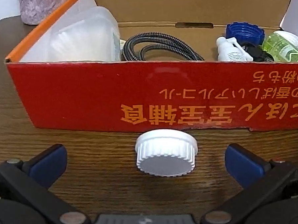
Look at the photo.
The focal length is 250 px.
Which of these two is further from the camera: the white spray bottle at (231, 52), the red cardboard box at (88, 102)? -> The white spray bottle.
the white ribbed cap at (166, 157), width
A rough figure will do. -> 4 cm.
What's the straight distance from the white spray bottle at (231, 52) over to the green bottle at (285, 51)? A rough figure will do. -> 7 cm.
